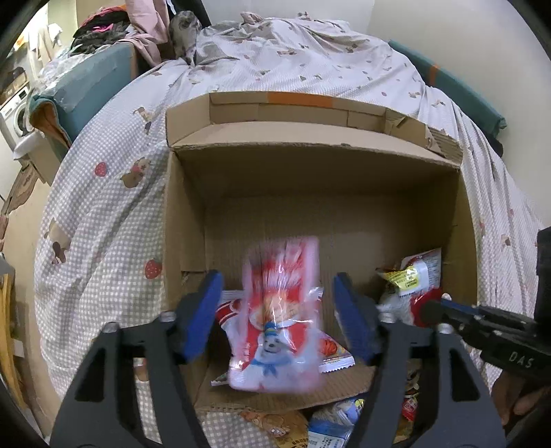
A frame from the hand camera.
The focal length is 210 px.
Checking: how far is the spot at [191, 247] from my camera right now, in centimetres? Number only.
16.4
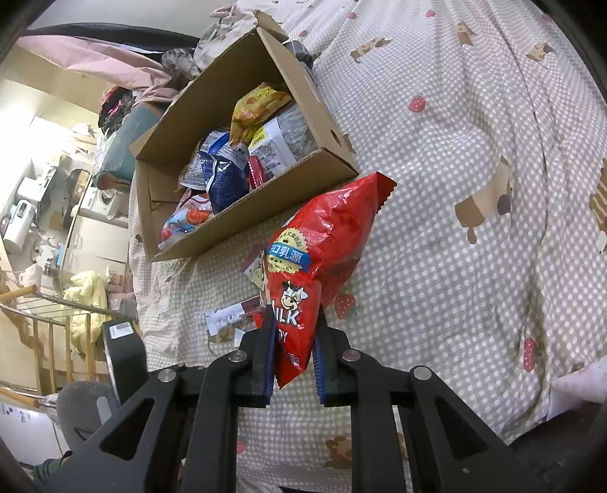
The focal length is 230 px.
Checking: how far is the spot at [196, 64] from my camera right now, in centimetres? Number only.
75.5
